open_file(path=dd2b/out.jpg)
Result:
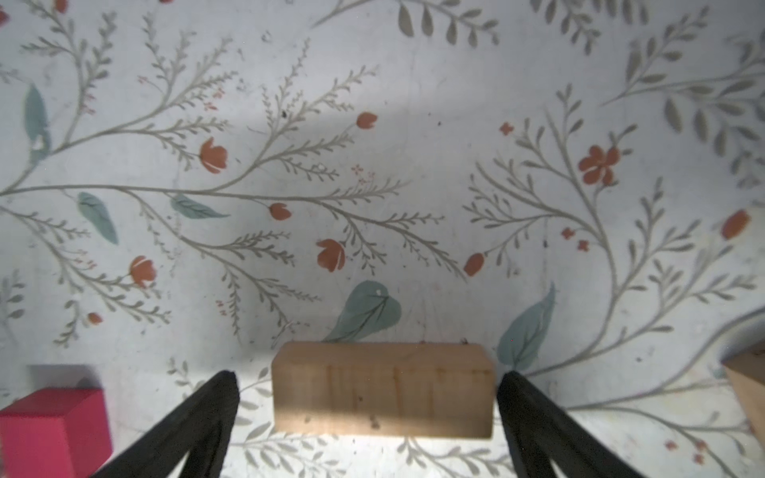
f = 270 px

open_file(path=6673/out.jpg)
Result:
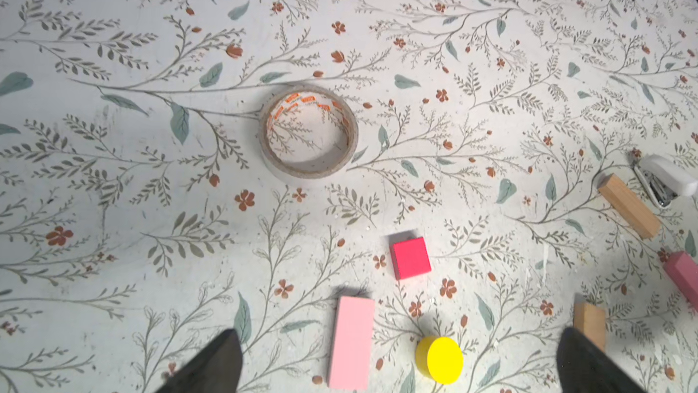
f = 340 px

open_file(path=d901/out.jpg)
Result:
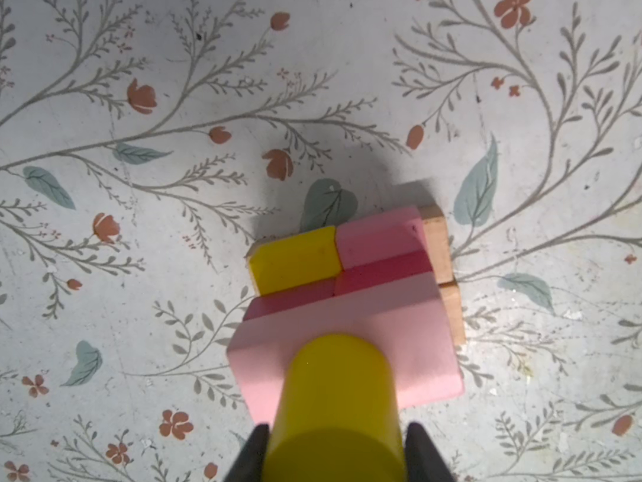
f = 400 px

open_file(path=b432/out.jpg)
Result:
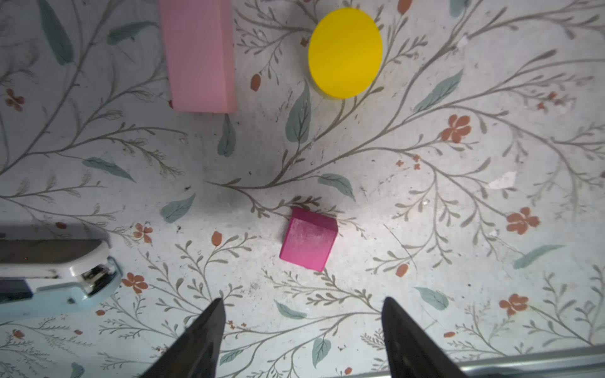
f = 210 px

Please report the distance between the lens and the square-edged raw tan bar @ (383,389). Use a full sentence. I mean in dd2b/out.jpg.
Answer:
From where the picture was taken, the square-edged raw tan bar @ (383,389) is about 0.09 m away.
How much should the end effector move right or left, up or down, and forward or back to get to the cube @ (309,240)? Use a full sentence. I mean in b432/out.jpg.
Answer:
I can touch the cube @ (309,240) with my fingertips by moving 0.01 m to the right, 0.00 m up and 0.04 m forward.
